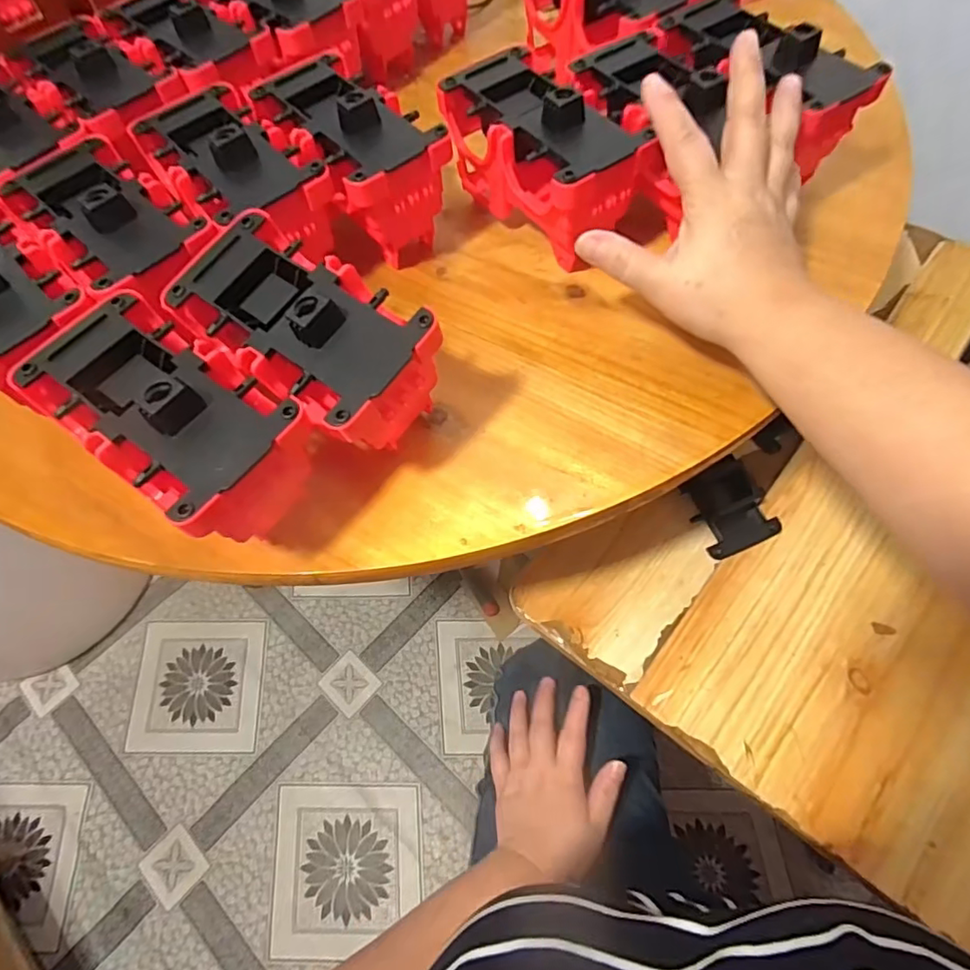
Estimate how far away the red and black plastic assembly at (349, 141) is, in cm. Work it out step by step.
Opposite edges: (275, 75), (429, 249)
Real size ~ 17.3 cm
Apparent size = sqrt((429 - 275)**2 + (249 - 75)**2) = 232 px
Focal length ~ 560 px
Depth = focal length * real size / apparent size = 560 * 17.3 / 232 = 41.8 cm
